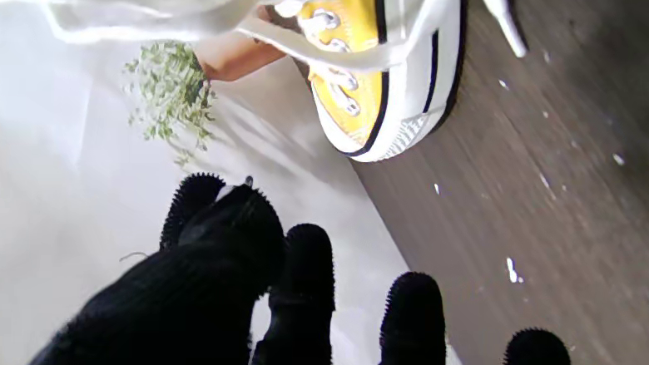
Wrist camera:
depth reading for the surface at (x=16, y=328) (millimeters)	486
depth reading for the surface at (x=176, y=185) (millimeters)	521
depth reading for the surface at (x=603, y=90) (millimeters)	127
depth reading for the surface at (x=304, y=86) (millimeters)	541
depth reading for the surface at (x=341, y=27) (millimeters)	168
depth reading for the surface at (x=54, y=270) (millimeters)	502
depth reading for the surface at (x=595, y=319) (millimeters)	183
